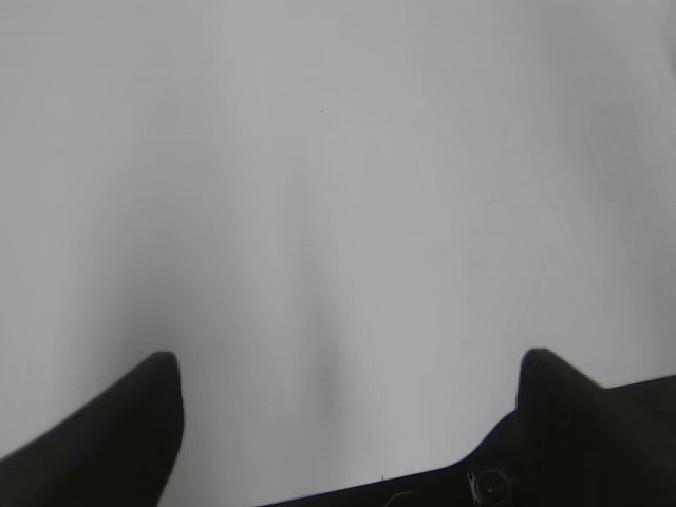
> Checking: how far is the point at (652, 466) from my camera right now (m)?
Close to 0.074 metres.
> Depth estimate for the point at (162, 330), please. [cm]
Estimated at 33.1 centimetres.
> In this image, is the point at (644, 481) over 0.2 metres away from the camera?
No
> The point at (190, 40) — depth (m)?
Roughly 0.409 metres.
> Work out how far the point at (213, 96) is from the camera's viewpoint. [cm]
Estimated at 39.2 centimetres.
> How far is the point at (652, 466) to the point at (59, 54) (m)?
About 0.449 metres, straight-line.
